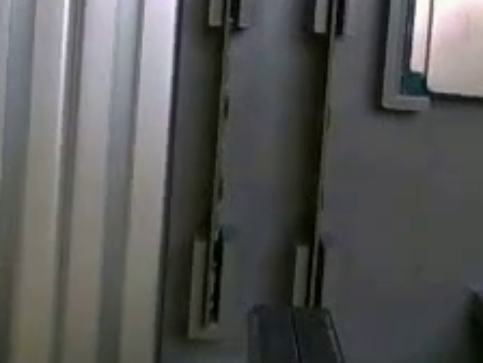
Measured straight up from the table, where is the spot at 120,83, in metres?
0.000 m

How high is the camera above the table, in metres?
0.321 m

